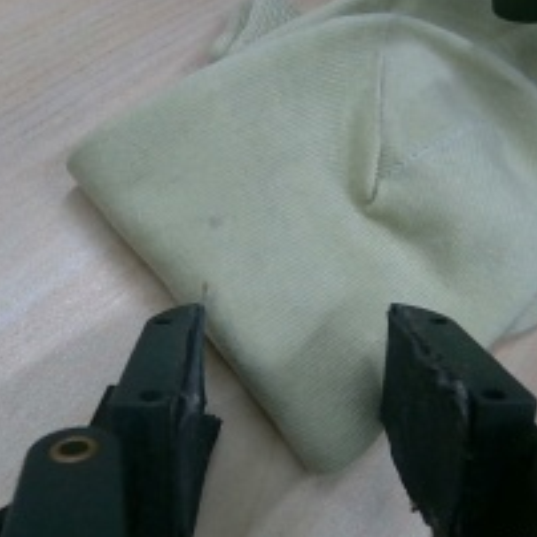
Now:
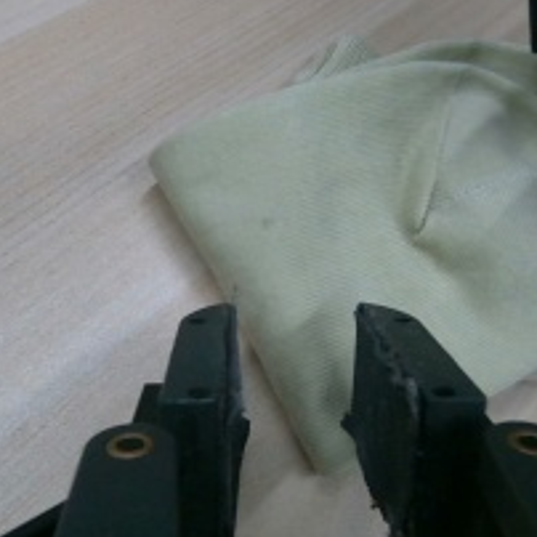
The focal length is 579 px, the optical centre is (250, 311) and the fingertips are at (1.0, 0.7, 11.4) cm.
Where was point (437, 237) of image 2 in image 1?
[391, 206]
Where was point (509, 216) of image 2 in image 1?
[461, 175]
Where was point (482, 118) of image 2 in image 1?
[417, 70]
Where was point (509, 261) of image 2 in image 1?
[466, 222]
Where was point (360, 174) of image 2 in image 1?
[302, 149]
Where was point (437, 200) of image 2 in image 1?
[386, 166]
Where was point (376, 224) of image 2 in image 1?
[327, 201]
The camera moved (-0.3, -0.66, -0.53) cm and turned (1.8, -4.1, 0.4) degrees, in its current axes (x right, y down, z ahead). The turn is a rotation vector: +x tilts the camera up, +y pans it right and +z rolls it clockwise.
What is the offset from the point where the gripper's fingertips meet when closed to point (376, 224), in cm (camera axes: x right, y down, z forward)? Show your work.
Same point in image 1: (327, 201)
Lens distortion: small
Corrected for the turn = (327, 201) rotated by (-1.8, 4.1, -0.4) degrees = (368, 218)
Parallax in x = 368 - 376 = -8 px, too small to triangulate
Depth by eye ≈ 11.2 cm
Right of the camera = (x - centre x) × depth / focal length = (376 - 250) × 11.2 / 579 = 2.4 cm
Down from the camera = (y - centre y) × depth / focal length = (224 - 311) × 11.2 / 579 = -1.7 cm
From the fingertips = (right, down, depth) - fingertips = (2.4, -1.7, 11.2) - (1.0, 0.7, 11.4) = (1.4, -2.4, -0.2) cm
Between the fingers? no
